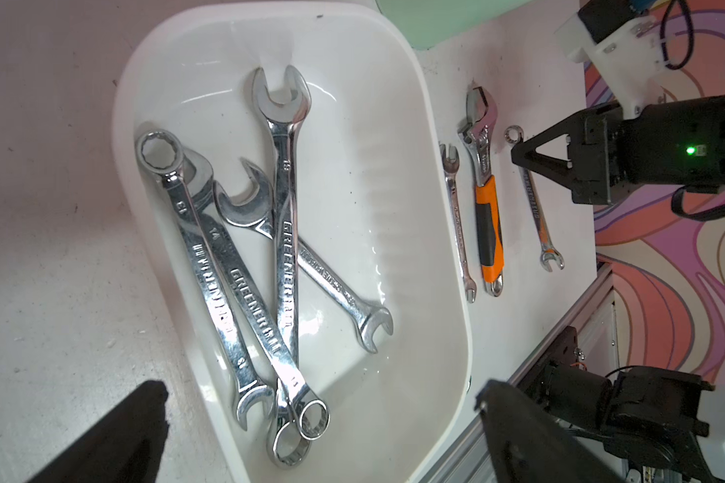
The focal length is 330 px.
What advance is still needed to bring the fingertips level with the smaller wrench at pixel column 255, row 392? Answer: ~7.2cm
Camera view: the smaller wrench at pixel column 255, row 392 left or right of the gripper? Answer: left
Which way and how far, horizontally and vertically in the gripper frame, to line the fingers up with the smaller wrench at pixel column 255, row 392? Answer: left 4.1cm; down 9.4cm
